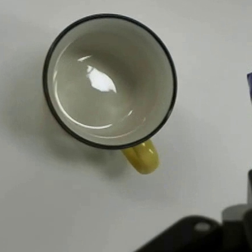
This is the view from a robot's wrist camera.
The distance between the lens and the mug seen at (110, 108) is 384 mm.
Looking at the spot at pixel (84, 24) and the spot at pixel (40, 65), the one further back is the spot at pixel (40, 65).
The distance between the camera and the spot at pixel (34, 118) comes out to 380 mm.
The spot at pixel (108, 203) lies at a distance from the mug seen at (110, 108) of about 87 mm.
